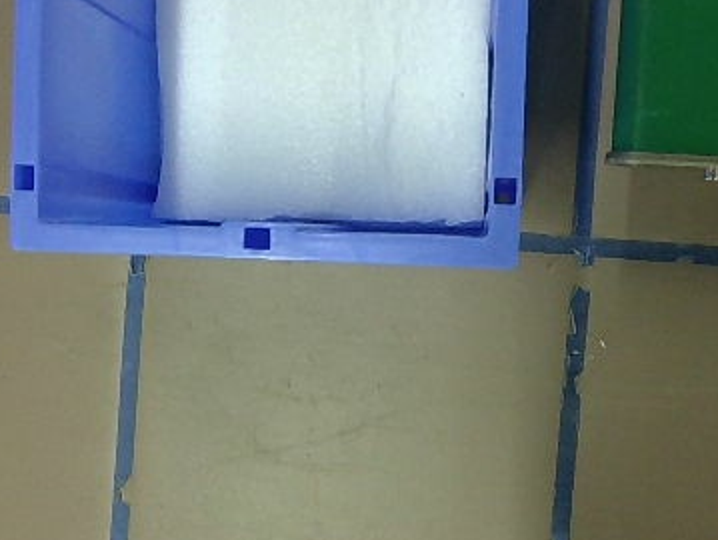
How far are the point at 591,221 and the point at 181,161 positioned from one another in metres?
0.212

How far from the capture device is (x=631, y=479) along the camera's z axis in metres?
0.478

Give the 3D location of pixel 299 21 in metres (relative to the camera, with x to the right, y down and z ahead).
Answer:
(-0.030, -0.124, 0.464)

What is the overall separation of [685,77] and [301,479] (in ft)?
0.922

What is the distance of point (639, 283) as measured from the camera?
476 mm

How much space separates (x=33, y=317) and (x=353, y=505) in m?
0.204

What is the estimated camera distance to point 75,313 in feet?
1.690

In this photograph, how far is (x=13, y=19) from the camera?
0.516 metres

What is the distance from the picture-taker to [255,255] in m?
0.358

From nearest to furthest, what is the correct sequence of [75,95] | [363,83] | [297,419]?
[75,95] < [363,83] < [297,419]

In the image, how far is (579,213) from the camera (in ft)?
1.570

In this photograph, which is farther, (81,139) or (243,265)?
(243,265)

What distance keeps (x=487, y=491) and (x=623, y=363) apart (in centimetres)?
9.8

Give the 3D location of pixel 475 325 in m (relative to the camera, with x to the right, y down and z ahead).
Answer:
(0.061, 0.029, 0.487)

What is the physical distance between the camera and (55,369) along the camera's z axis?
0.518 metres

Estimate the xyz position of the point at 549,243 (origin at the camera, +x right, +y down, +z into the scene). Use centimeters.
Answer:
(9.9, -1.4, 48.1)

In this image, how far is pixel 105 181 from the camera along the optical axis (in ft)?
1.408

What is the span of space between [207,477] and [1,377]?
5.06 inches

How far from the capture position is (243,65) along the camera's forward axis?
0.468 metres

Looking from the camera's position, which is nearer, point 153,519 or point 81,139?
point 81,139

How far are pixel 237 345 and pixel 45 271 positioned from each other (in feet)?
0.377

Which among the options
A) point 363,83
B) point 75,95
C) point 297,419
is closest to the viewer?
point 75,95

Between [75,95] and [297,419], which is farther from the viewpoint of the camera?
[297,419]
